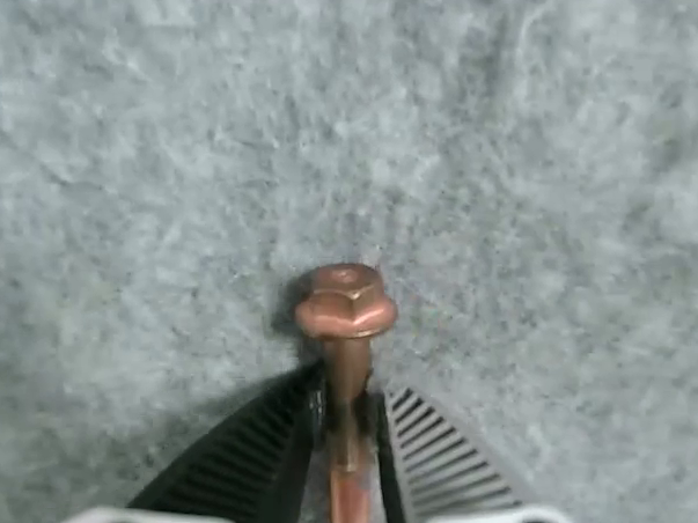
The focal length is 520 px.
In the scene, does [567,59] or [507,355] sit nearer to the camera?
[567,59]

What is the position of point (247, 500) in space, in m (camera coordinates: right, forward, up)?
(-0.016, 0.081, -0.037)

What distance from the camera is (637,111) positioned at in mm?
100

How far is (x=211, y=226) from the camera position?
105 millimetres

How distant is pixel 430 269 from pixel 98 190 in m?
0.068

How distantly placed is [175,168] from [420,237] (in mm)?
50

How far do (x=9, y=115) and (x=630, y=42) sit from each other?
0.114m

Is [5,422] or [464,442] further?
[5,422]

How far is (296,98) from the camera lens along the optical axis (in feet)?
0.317

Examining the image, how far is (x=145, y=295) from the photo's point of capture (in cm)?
11.0

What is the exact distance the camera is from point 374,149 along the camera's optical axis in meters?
0.100

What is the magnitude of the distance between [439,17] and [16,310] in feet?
0.336

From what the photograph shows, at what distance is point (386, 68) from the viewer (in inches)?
3.74

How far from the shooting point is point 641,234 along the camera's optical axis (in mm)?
110

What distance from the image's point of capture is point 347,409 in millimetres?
116

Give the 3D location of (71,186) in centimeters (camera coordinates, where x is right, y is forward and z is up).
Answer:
(-5.3, 10.2, 1.4)

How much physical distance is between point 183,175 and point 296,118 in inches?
0.97

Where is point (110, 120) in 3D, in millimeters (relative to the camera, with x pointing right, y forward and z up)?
(-44, 97, 26)

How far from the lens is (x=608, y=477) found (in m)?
0.133
